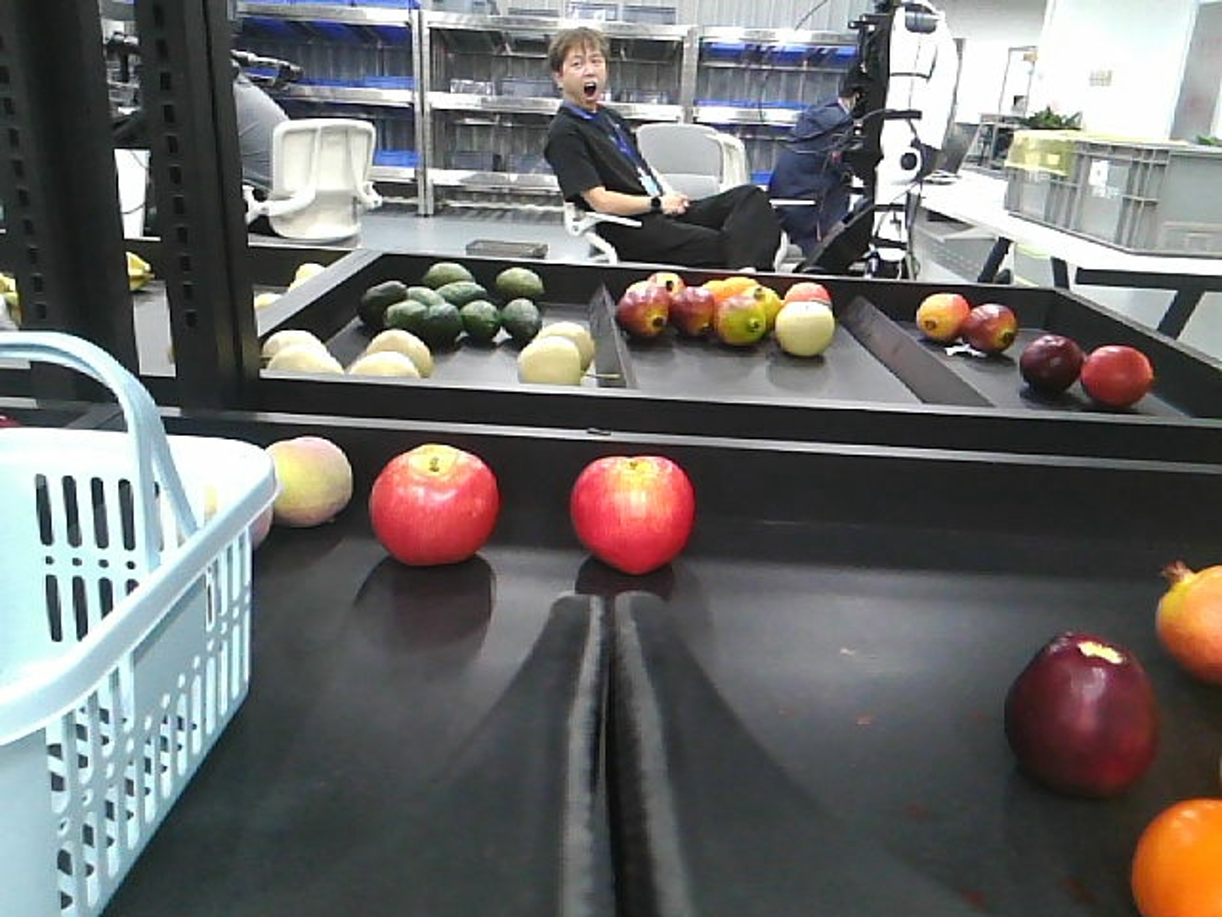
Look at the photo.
> Which object, the red apple at (x=634, y=501) or the basket at (x=125, y=648), has more distance to the camera?
The red apple.
> how wide the red apple at (x=634, y=501) is? In cm, please.
9.5 cm.
> How far away does the orange at (x=1190, y=610) sit from the point where this was shot? In cm, please.
62.2 cm.
